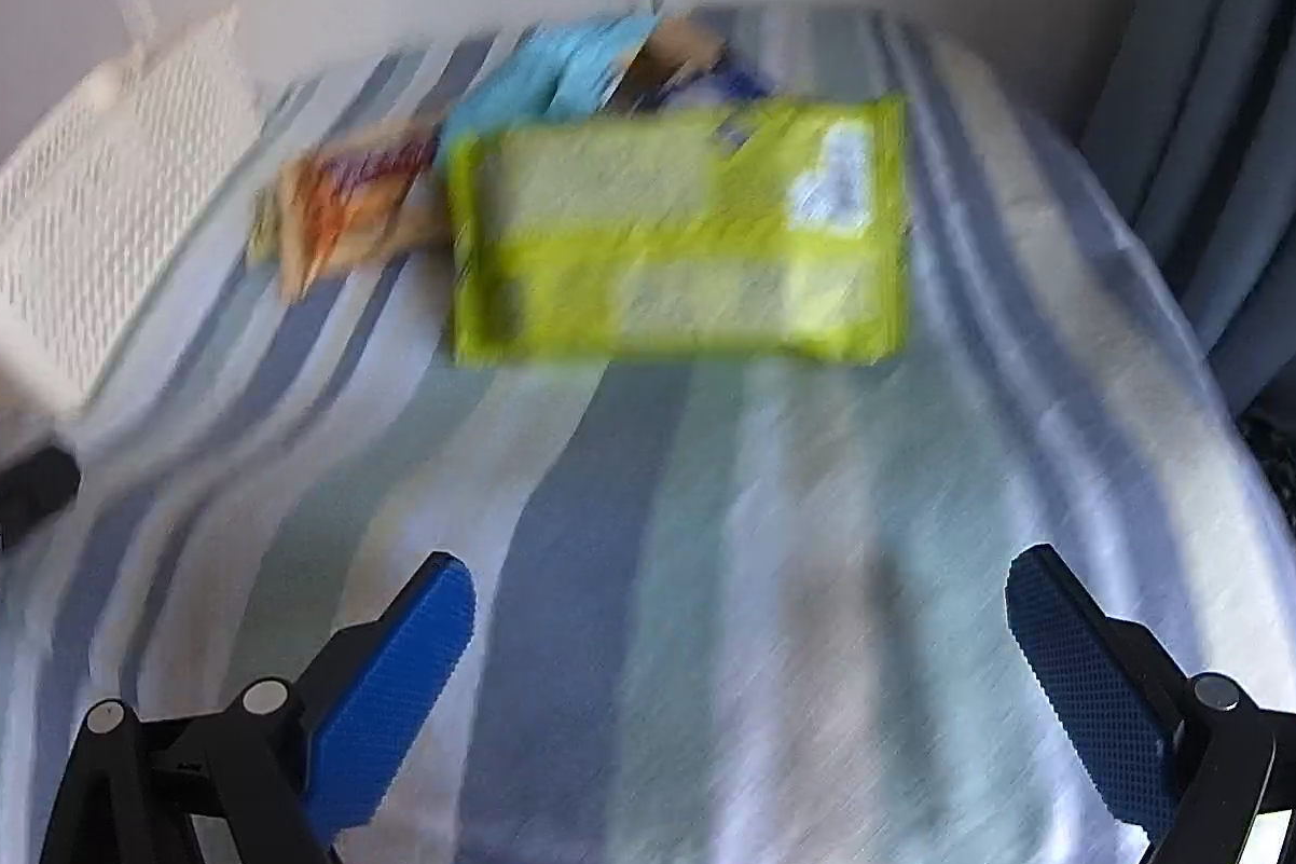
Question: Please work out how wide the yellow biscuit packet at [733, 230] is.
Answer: Close to 2.6 in.

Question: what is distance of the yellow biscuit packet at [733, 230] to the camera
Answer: Maybe 6.7 in.

